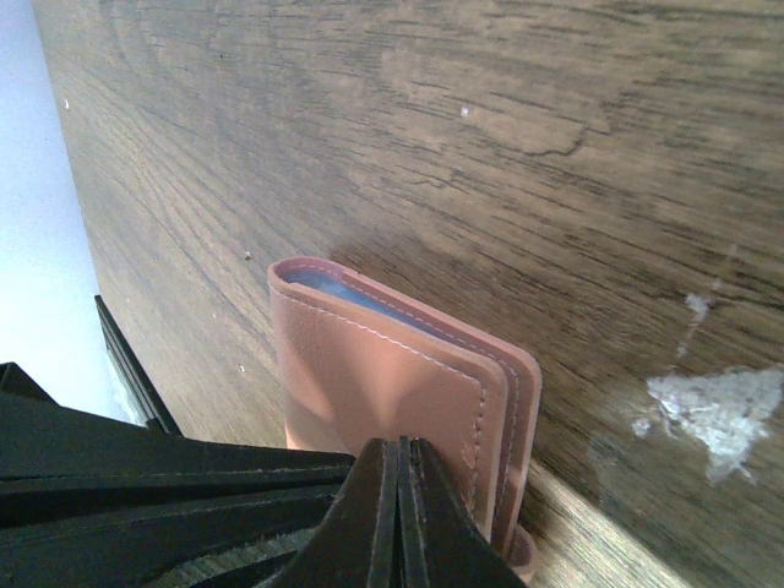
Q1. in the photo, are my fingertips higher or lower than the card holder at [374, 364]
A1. lower

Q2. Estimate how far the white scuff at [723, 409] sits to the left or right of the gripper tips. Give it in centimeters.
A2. right 4.4 centimeters

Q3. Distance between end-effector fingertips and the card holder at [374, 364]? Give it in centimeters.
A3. about 2.1 centimeters

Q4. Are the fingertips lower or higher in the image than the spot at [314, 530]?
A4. higher

